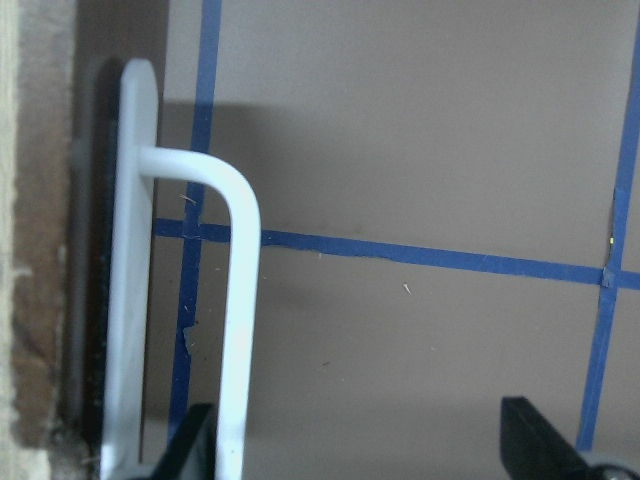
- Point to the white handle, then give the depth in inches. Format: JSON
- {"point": [241, 301], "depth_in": 6.1}
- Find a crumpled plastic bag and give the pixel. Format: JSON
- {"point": null}
